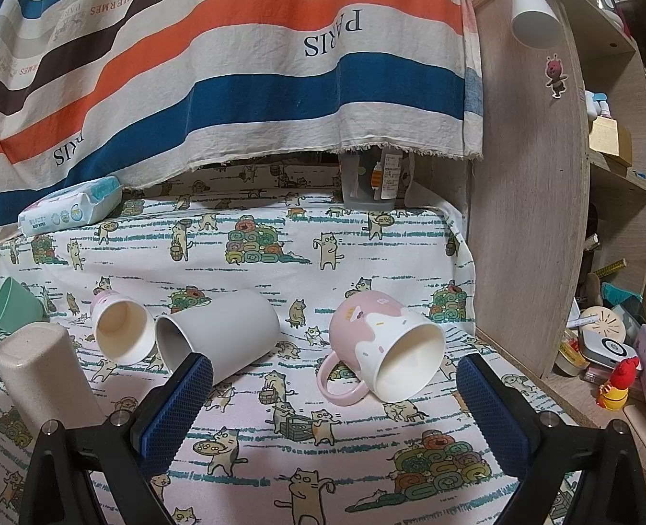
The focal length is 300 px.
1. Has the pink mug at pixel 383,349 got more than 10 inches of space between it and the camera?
no
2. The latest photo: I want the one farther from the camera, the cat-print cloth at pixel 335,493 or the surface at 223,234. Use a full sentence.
Out of the cat-print cloth at pixel 335,493 and the surface at 223,234, the one further from the camera is the surface at 223,234.
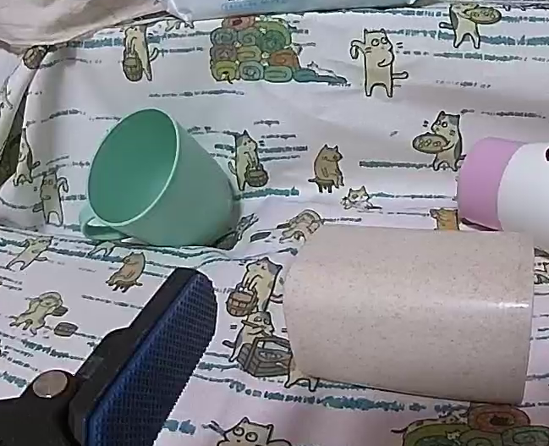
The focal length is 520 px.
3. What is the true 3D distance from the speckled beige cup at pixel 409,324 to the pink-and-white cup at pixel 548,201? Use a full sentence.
Going straight from the speckled beige cup at pixel 409,324 to the pink-and-white cup at pixel 548,201 covers 5.4 inches.
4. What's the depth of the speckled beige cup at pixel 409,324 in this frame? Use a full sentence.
Seen from the camera, the speckled beige cup at pixel 409,324 lies at a depth of 7.9 inches.
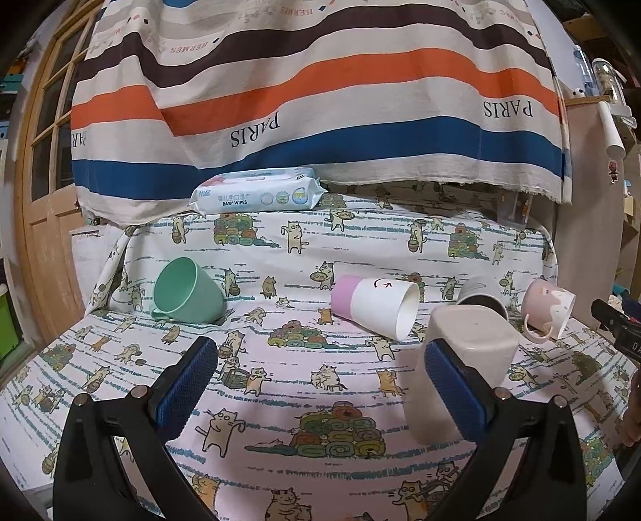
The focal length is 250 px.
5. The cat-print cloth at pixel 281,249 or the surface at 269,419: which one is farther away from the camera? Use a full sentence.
As for the cat-print cloth at pixel 281,249 and the surface at 269,419, the farther away is the cat-print cloth at pixel 281,249.
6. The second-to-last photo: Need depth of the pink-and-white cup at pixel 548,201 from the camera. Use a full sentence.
The camera is separated from the pink-and-white cup at pixel 548,201 by 10.7 inches.
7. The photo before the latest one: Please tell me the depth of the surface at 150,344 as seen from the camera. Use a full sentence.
Looking through the camera, the surface at 150,344 is about 3.7 inches away.
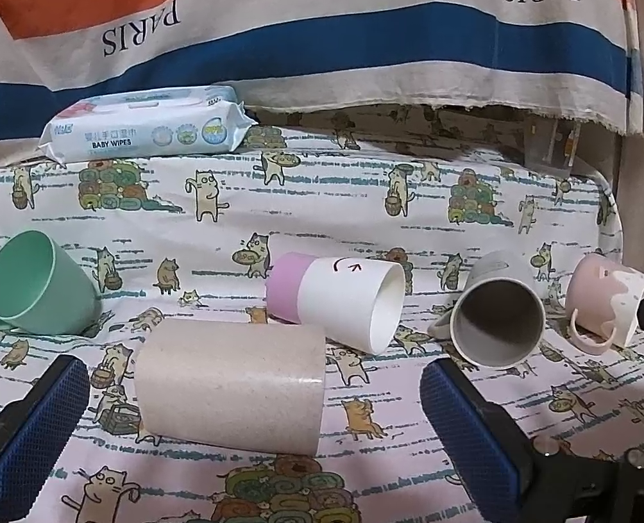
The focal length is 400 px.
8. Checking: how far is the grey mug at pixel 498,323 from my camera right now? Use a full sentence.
The camera is separated from the grey mug at pixel 498,323 by 14.8 inches.
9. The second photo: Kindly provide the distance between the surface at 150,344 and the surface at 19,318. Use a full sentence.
Going straight from the surface at 150,344 to the surface at 19,318 covers 10.7 inches.
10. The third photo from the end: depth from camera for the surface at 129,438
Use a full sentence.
The camera sees the surface at 129,438 at a depth of 3.3 inches.
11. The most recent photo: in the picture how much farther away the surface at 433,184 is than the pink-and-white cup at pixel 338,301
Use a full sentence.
Compared with the pink-and-white cup at pixel 338,301, the surface at 433,184 is farther from the lens by 4.2 inches.
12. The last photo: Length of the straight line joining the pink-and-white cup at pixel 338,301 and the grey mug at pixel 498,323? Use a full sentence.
The 3D distance between the pink-and-white cup at pixel 338,301 and the grey mug at pixel 498,323 comes to 7.3 inches.
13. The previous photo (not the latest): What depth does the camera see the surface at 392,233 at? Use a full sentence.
The camera is separated from the surface at 392,233 by 14.8 inches.
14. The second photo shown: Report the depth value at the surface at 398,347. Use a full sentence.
The scene depth at the surface at 398,347 is 8.1 inches.
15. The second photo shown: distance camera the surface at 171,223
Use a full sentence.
The distance from the camera to the surface at 171,223 is 14.2 inches.
